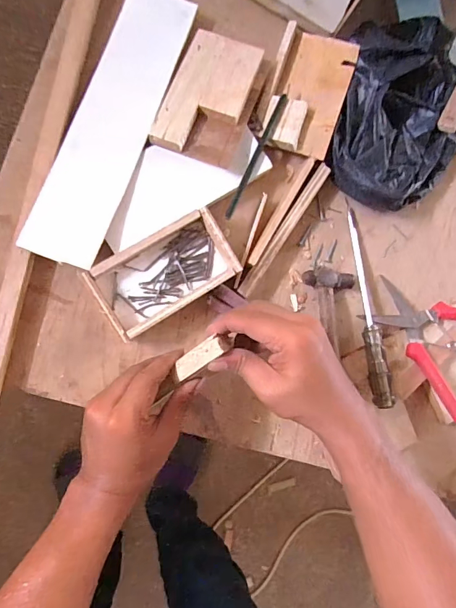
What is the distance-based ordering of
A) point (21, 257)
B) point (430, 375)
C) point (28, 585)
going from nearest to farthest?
point (28, 585)
point (21, 257)
point (430, 375)

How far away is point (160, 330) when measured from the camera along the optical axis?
0.452 m

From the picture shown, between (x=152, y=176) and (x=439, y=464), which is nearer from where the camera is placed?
(x=152, y=176)

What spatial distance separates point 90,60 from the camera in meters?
0.428

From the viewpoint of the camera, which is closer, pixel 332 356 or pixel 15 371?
pixel 332 356

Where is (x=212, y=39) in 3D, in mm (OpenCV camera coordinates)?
(-17, -291, 443)

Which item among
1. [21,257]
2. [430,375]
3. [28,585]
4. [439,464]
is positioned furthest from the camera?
[439,464]

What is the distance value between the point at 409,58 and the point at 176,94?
0.872 feet

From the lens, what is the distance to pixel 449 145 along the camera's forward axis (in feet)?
1.607

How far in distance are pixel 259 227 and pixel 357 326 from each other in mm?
165

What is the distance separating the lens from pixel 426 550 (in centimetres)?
30.8

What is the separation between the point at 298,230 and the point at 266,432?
0.782ft

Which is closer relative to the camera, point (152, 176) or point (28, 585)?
point (28, 585)

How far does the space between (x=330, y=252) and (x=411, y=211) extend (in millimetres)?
123

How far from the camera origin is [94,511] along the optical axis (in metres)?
0.342

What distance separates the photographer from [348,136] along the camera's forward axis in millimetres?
464

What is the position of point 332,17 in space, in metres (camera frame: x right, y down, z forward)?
(0.116, -0.318, 0.448)

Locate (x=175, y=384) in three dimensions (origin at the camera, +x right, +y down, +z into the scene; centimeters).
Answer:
(-4.9, 7.4, 37.1)

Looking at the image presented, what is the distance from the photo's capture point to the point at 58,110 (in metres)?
0.411

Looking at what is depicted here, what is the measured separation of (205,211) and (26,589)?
0.356m

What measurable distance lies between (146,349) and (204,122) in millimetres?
254

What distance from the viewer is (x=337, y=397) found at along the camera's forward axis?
1.087 feet

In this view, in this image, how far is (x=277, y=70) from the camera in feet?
1.509
